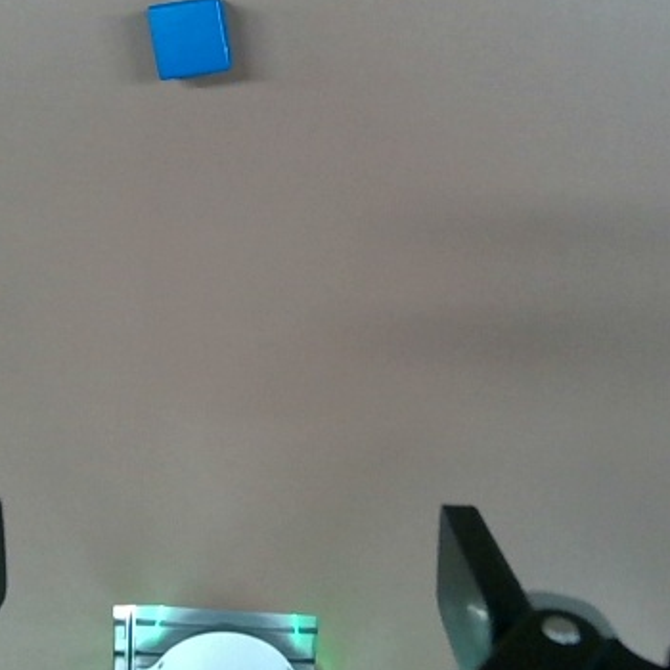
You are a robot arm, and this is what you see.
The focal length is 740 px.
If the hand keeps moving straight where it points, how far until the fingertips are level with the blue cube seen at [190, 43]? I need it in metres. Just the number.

0.356

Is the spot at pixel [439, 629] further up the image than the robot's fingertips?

no

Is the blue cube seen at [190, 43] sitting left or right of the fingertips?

left

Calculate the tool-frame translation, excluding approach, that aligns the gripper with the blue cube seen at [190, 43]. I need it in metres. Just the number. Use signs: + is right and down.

[-0.045, -0.160]

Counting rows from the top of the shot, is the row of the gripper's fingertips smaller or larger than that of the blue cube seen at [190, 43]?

larger

